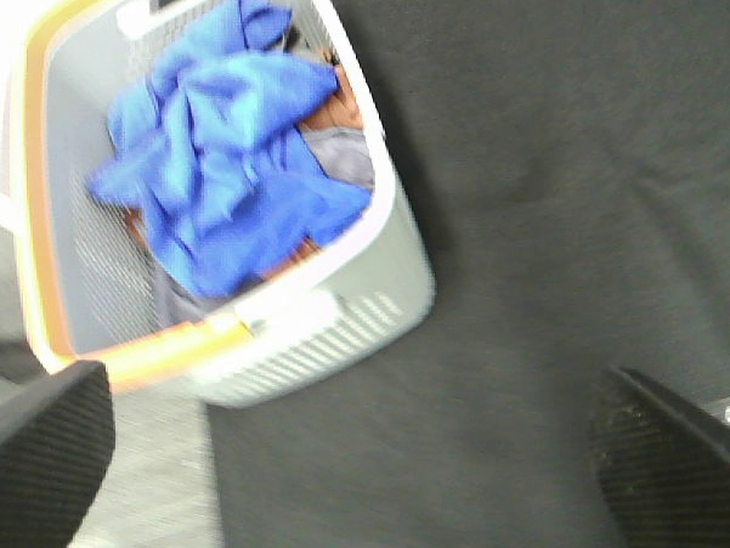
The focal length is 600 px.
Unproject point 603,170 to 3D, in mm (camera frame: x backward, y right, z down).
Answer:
(-518, 204, -89)

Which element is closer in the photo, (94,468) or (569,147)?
(94,468)

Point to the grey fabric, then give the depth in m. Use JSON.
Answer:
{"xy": [341, 156], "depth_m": 0.559}

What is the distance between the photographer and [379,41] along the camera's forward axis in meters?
0.649

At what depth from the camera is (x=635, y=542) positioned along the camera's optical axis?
0.359 ft

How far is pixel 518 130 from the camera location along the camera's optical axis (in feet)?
1.829

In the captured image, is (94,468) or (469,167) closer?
(94,468)

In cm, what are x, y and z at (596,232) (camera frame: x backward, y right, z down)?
(-50.1, 19.2, -3.4)

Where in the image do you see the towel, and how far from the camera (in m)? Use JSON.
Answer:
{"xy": [225, 165], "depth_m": 0.549}

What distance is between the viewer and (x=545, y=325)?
48.7cm

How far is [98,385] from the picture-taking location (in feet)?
0.372

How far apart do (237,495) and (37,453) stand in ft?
1.508

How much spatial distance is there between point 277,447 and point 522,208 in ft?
0.977

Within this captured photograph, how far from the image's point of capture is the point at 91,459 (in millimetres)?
112

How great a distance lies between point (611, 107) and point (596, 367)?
0.773 feet

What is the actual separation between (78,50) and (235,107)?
0.160 m

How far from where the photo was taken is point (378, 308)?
438 mm

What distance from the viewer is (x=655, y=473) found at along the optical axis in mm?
103

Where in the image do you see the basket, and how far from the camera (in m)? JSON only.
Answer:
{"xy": [334, 337], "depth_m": 0.445}

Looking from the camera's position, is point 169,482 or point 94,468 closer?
point 94,468
